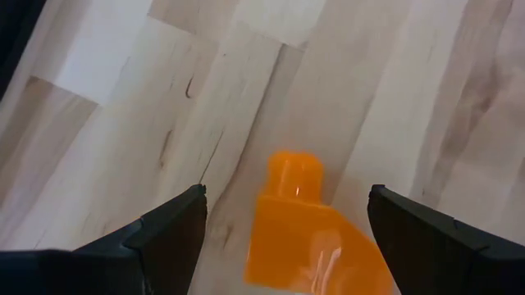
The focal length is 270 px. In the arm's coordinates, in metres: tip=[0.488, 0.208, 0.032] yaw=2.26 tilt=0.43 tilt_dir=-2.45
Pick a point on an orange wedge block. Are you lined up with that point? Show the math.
Orange wedge block: at (314, 257)
Spot straight below the gripper: (289, 195)
Gap right in the image ≈ 0.010 m
Gap up in the image ≈ -0.025 m
Image right, in the arm's axes = (cos(yaw), sin(yaw)) = (cos(2.26), sin(2.26)) = (-0.636, 0.772)
Image up, in the arm's axes = (-sin(yaw), cos(yaw)) = (-0.772, -0.636)
Move = gap right × image right + gap up × image up = 0.010 × (-0.636, 0.772) + (-0.025) × (-0.772, -0.636) = (0.013, 0.024) m
New position = tip + move = (0.488, 0.208) + (0.013, 0.024) = (0.501, 0.232) m
Distance to move = √(0.013² + 0.024²) = 0.027 m
Lined up (within 0.02 m)? 0.027 ≥ 0.02, so no
